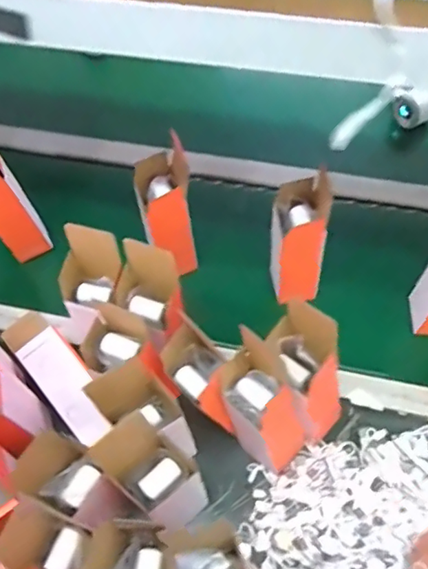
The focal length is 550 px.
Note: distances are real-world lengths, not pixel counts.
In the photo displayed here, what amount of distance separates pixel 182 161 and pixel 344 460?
1.405 feet

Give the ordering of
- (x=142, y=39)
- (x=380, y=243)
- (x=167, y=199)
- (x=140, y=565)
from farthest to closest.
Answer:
(x=380, y=243)
(x=167, y=199)
(x=140, y=565)
(x=142, y=39)

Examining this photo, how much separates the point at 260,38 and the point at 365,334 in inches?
35.04

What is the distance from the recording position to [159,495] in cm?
55.0

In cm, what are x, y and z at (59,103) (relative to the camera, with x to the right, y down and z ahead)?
(-36.7, -43.0, 132.5)

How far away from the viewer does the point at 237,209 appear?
0.923 m

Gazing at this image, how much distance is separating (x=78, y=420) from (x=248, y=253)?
396mm

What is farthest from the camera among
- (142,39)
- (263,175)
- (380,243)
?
(380,243)

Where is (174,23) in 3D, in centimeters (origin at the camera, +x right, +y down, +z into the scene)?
(-2.4, -16.0, 34.2)

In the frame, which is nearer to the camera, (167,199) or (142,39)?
(142,39)

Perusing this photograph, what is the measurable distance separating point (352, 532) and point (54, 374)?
42.2cm

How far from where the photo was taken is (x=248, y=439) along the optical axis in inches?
27.62

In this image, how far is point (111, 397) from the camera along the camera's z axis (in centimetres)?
54.6

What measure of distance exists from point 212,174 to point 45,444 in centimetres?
53.7

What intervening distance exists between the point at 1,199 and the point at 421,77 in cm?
60.9

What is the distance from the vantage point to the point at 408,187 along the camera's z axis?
898 mm

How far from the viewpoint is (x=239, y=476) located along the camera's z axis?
0.703 metres

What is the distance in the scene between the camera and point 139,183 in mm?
738

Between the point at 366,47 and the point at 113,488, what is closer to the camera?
the point at 366,47

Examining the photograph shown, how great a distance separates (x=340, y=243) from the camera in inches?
42.76

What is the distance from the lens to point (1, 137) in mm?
1023

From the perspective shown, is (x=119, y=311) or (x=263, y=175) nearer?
(x=119, y=311)

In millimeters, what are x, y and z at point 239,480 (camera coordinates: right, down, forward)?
(33, 252, 700)
